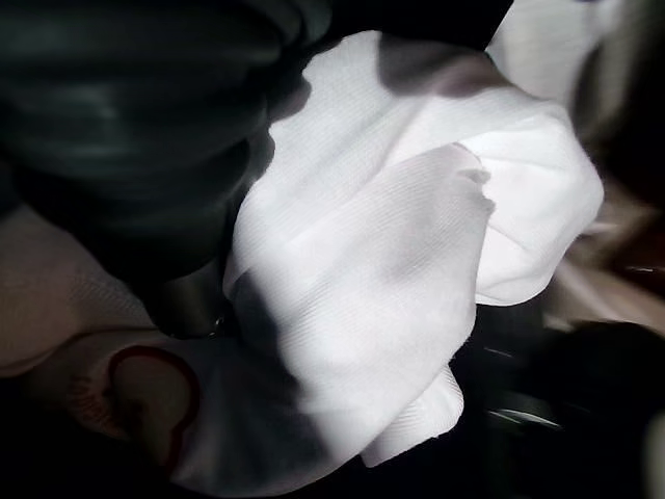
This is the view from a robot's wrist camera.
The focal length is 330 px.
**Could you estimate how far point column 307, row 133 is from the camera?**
7.3 centimeters

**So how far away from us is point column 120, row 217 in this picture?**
7.1 centimeters

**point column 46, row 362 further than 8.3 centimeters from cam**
yep

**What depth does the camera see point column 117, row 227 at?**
7.3 centimeters

